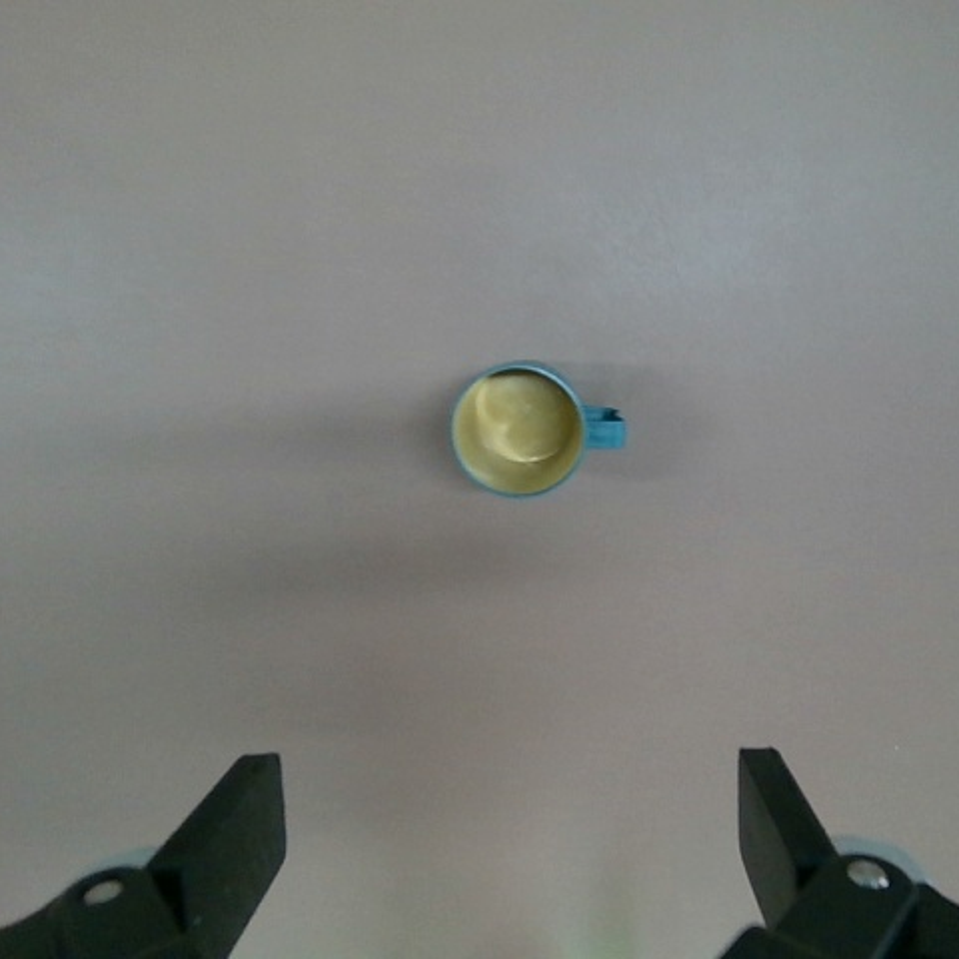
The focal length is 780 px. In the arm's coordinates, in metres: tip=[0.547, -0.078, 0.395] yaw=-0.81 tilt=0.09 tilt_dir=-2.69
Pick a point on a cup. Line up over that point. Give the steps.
Cup: pixel (524, 430)
Where the gripper would land: (557, 455)
Offset right in the picture ≈ -0.024 m
Offset up in the picture ≈ 0.016 m
Picture right, in the arm's axes = (cos(yaw), sin(yaw)) = (cos(-0.81), sin(-0.81)) = (0.689, -0.724)
Picture up, in the arm's axes = (-sin(yaw), cos(yaw)) = (0.724, 0.689)
Move = offset right * picture right + offset up * picture up = -0.024 * (0.689, -0.724) + 0.016 * (0.724, 0.689) = (-0.005, 0.028) m
Goal = tip + move = (0.547, -0.078) + (-0.005, 0.028) = (0.542, -0.050) m
Distance to move = sqrt((-0.005)^2 + 0.028^2) = 0.028 m
Lined up already (within 0.02 m)? 0.028 >= 0.02, so no
